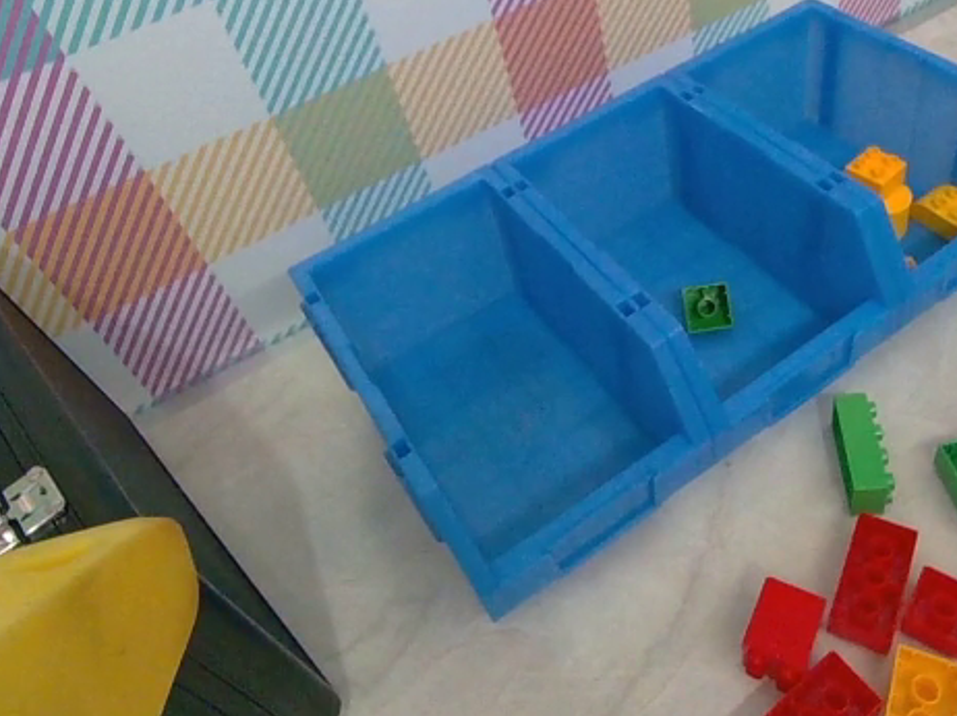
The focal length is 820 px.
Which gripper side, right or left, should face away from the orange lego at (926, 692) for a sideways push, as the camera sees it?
left
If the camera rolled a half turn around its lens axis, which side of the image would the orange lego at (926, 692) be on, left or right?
left
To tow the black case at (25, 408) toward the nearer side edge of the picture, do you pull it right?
no
